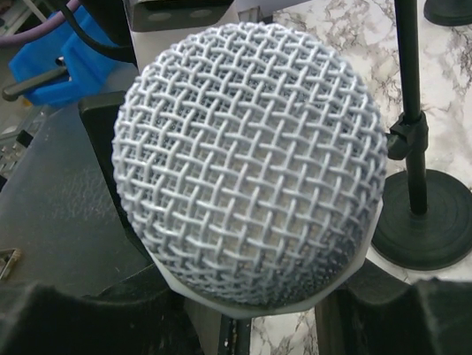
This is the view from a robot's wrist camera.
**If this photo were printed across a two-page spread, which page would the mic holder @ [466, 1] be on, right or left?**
right

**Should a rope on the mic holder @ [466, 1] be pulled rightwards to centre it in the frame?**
no

